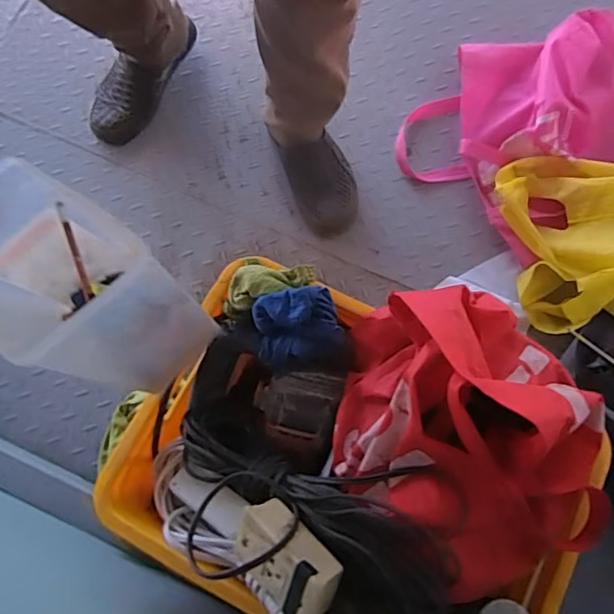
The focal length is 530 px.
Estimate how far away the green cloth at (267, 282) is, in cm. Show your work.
Edge pixels: (222, 309), (313, 268)
Physical size ≈ 12.3 cm
Apparent size = √((313 − 222)² + (309 − 268)²) = 100 px
Distance from the camera = focal length × physical size / apparent size = 530 × 12.3 / 100 = 65.2 cm
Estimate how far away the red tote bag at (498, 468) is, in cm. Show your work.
Edge pixels: (360, 318), (586, 549)
Physical size ≈ 33.5 cm
Apparent size = √((586 − 360)² + (549 − 318)²) = 323 px
Distance from the camera = focal length × physical size / apparent size = 530 × 33.5 / 323 = 55.0 cm
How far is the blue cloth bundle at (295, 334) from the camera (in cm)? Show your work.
Edge pixels: (254, 332), (347, 332)
Physical size ≈ 11.2 cm
Apparent size = 347 − 254 = 93 px
Distance from the camera = focal length × physical size / apparent size = 530 × 11.2 / 93 = 63.8 cm
